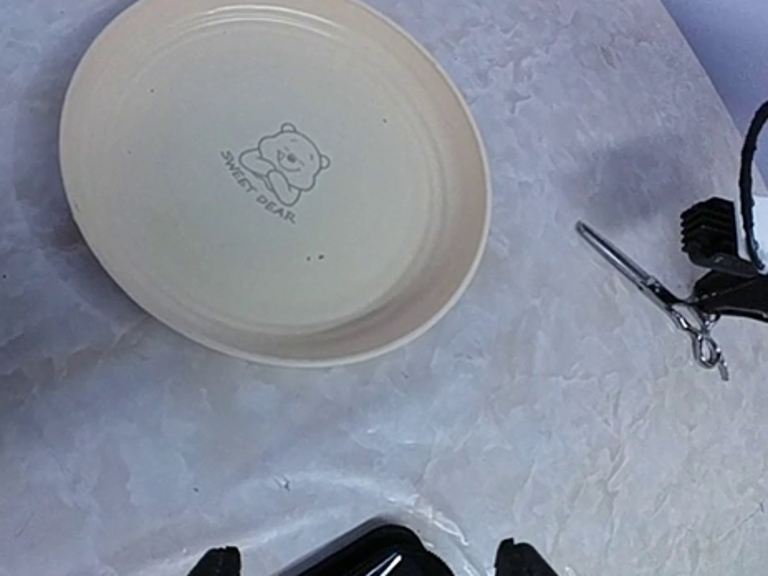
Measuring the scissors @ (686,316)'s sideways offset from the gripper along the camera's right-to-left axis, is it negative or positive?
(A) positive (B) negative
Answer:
(B)
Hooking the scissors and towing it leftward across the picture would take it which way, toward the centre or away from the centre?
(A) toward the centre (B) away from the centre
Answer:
(A)
